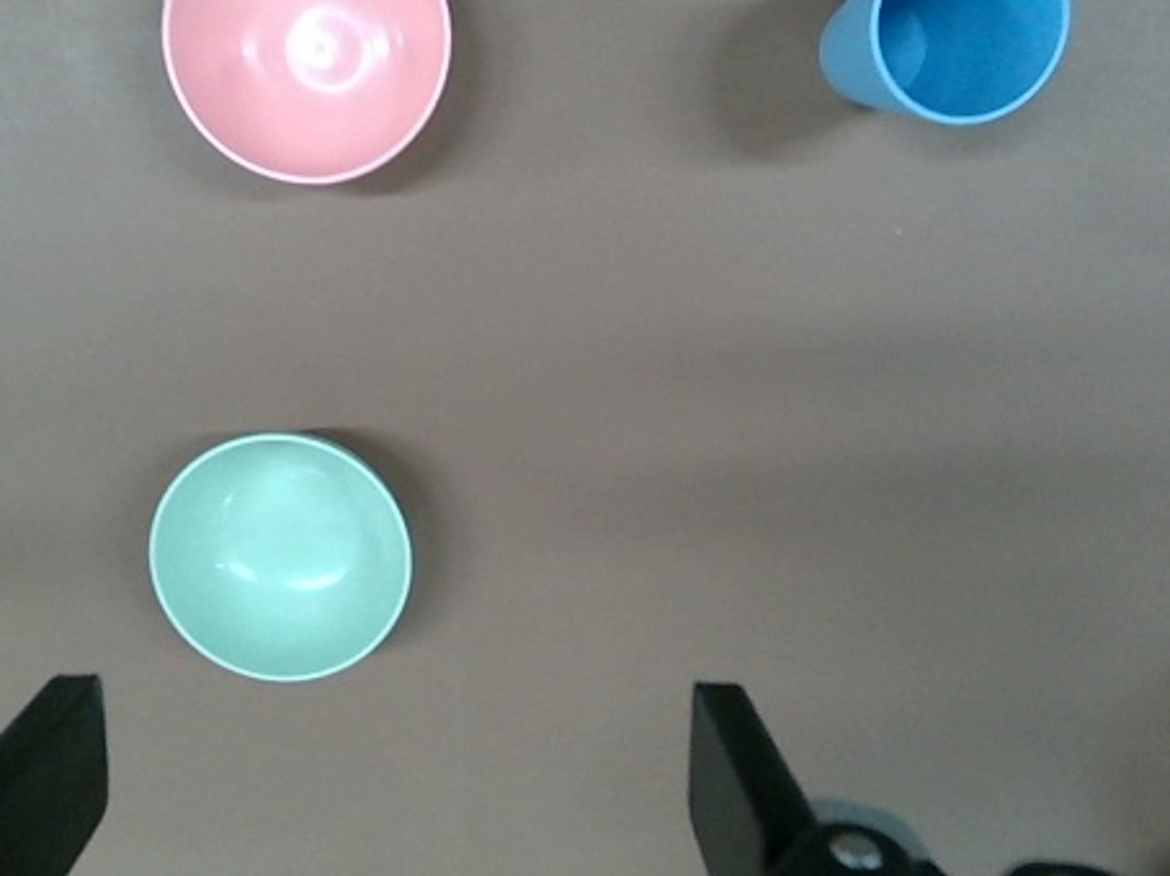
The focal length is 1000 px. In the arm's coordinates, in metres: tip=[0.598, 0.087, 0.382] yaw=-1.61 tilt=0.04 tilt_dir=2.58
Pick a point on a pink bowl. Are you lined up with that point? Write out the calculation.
Pink bowl: pixel (302, 9)
Where the gripper would land: (461, 343)
Offset right in the picture: about -0.076 m
Offset up in the picture: about 0.174 m
Picture right, in the arm's axes = (cos(yaw), sin(yaw)) = (cos(-1.61), sin(-1.61)) = (-0.039, -0.999)
Picture up, in the arm's axes = (-sin(yaw), cos(yaw)) = (0.999, -0.039)
Move = offset right * picture right + offset up * picture up = -0.076 * (-0.039, -0.999) + 0.174 * (0.999, -0.039) = (0.177, 0.069) m
Goal = tip + move = (0.598, 0.087) + (0.177, 0.069) = (0.775, 0.156) m
Length of the move = sqrt(0.177^2 + 0.069^2) = 0.190 m
Lined up (within 0.02 m)? 0.190 >= 0.02, so no
